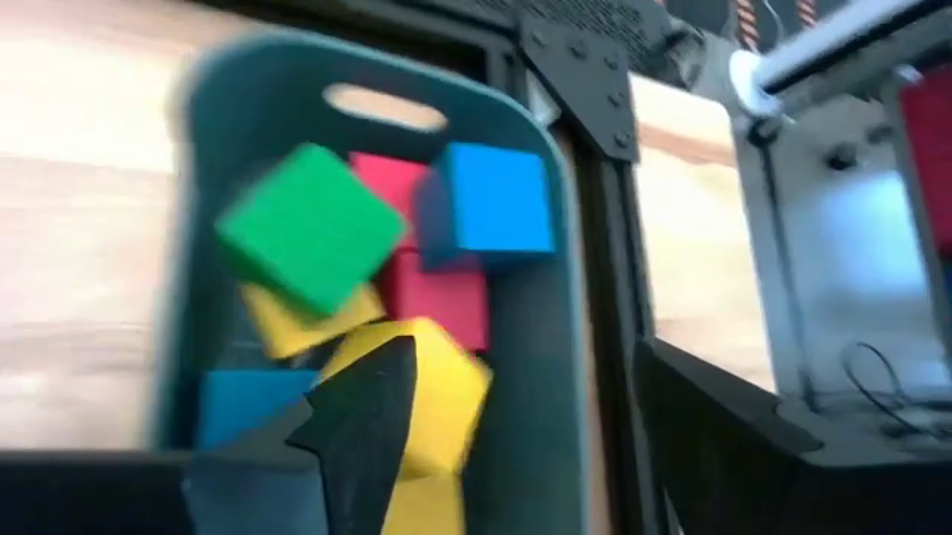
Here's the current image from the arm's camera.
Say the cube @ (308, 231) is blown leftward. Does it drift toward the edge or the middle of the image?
the edge
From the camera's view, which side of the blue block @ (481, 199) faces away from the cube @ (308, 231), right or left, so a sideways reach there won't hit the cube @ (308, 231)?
right
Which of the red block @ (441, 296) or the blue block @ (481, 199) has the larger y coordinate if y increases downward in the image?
the red block
